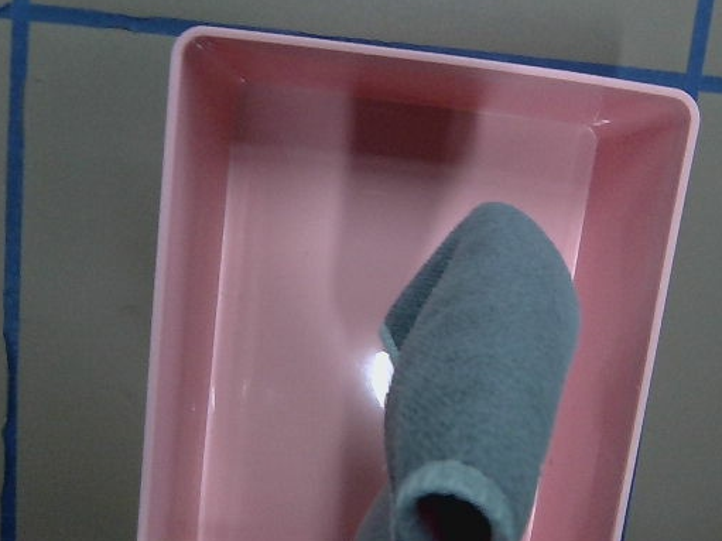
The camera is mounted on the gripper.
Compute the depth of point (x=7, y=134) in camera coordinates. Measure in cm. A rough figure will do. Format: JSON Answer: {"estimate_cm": 40}
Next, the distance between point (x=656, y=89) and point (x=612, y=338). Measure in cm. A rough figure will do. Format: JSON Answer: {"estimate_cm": 13}
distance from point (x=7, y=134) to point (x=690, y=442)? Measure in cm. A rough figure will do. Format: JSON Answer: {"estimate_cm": 48}
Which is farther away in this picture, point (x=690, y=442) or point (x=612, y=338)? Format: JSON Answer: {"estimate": "point (x=690, y=442)"}
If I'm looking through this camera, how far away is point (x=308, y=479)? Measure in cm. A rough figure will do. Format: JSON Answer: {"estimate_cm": 43}
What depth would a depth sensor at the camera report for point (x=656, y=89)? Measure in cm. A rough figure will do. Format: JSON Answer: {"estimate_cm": 30}
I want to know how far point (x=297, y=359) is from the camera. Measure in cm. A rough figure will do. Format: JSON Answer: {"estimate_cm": 42}
